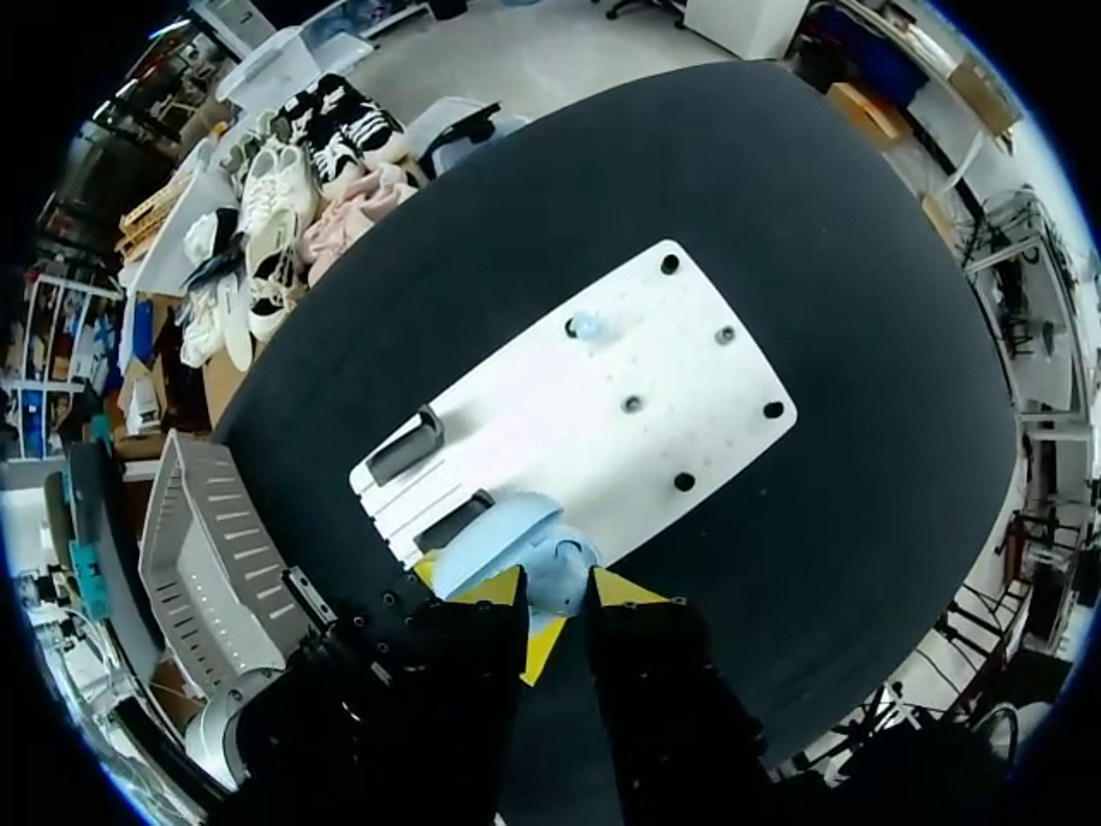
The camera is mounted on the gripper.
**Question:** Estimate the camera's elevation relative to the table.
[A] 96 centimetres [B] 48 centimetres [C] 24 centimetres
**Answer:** C

